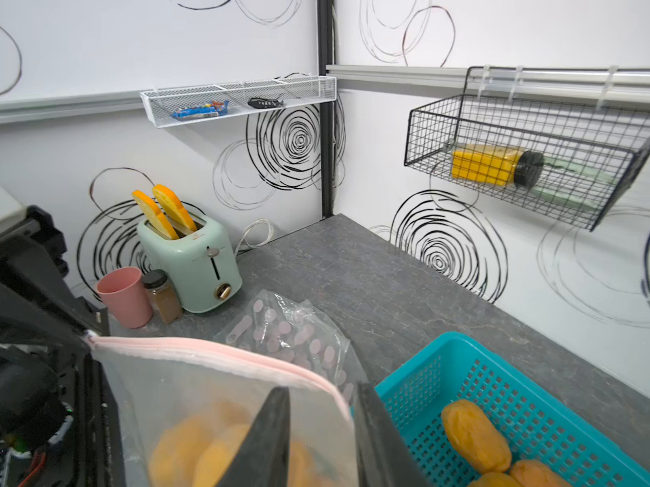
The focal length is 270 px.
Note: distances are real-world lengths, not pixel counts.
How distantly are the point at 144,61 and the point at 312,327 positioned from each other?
598 mm

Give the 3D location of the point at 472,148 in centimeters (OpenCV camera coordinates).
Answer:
(20.5, -12.4, 38.2)

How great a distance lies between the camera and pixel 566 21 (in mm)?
392

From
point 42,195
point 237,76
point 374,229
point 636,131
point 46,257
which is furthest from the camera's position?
point 374,229

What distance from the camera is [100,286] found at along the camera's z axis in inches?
20.63

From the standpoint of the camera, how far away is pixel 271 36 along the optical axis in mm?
664

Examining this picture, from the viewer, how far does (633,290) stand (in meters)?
0.432

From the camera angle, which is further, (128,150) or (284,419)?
(128,150)

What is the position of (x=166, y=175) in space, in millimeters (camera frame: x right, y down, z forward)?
(-379, -152, 647)

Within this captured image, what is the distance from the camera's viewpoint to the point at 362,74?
655mm

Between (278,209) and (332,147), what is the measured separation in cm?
25.4

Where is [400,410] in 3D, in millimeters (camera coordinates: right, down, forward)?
(107, 221, 388)

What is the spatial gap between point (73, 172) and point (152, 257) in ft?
0.713

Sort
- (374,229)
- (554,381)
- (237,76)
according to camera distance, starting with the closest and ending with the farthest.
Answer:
(554,381) → (237,76) → (374,229)

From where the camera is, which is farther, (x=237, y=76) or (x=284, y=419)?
(x=237, y=76)

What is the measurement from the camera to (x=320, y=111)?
0.824 metres

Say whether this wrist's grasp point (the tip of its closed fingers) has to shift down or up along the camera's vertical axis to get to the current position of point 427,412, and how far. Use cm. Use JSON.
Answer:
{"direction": "down", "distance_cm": 19.6}

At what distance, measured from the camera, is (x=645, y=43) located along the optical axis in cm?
34.5

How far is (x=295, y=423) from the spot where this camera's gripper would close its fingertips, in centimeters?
1.2

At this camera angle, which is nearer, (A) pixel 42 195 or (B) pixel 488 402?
(B) pixel 488 402

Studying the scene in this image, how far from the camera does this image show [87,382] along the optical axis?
48.3 centimetres

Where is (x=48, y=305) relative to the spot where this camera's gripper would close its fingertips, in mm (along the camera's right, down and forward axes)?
(-217, -5, 116)

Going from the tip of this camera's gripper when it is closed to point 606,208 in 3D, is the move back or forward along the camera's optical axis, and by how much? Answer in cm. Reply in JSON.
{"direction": "forward", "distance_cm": 19.4}

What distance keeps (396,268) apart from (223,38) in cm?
65.0

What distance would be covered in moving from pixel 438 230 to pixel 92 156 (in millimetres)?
783

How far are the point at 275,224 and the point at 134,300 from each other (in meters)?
0.442

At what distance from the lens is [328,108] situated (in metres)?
0.806
